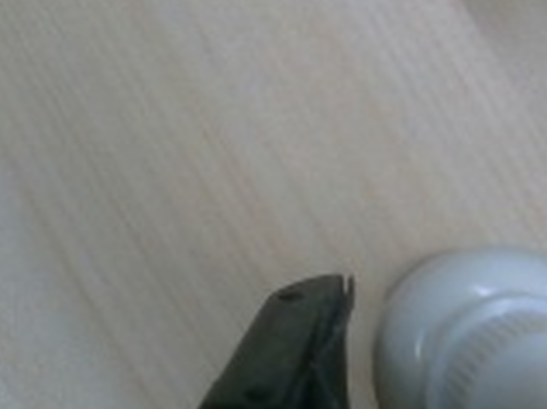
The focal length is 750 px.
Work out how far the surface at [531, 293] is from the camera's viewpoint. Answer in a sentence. The surface at [531, 293] is at a depth of 12.4 centimetres.
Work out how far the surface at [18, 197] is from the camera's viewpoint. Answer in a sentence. The surface at [18, 197] is at a depth of 14.6 centimetres.
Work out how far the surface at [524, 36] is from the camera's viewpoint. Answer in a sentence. The surface at [524, 36] is at a depth of 13.8 centimetres.
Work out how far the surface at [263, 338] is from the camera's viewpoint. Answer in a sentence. The surface at [263, 338] is at a depth of 8.7 centimetres.
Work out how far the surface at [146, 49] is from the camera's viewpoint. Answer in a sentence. The surface at [146, 49] is at a depth of 14.5 centimetres.
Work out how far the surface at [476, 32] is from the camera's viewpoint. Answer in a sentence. The surface at [476, 32] is at a depth of 13.9 centimetres.
